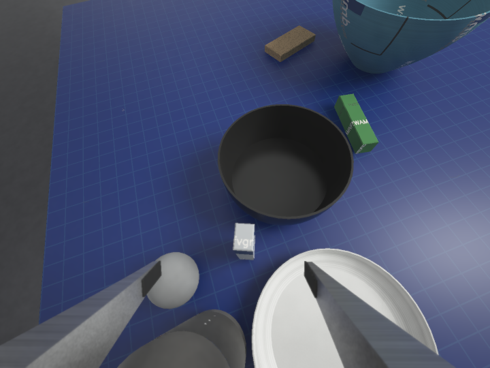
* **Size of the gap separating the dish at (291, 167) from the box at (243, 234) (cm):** 1.3
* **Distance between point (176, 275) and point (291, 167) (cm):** 15.5
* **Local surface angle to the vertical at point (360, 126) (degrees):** 90
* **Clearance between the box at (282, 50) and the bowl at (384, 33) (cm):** 4.1
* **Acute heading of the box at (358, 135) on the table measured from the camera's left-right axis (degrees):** 82
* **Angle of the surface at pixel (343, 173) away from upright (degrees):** 4
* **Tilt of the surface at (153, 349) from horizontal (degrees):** 62
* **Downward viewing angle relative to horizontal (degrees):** 65
